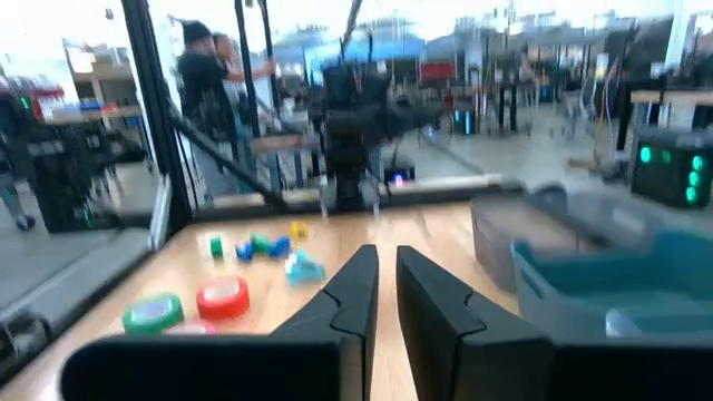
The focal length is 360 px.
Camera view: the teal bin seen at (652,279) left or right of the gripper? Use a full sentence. Aligning the TCP with the teal bin seen at (652,279) requires a shift to the right.
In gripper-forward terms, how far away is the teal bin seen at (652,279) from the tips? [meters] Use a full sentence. The gripper's remaining advance to be level with the teal bin seen at (652,279) is 0.236 meters.
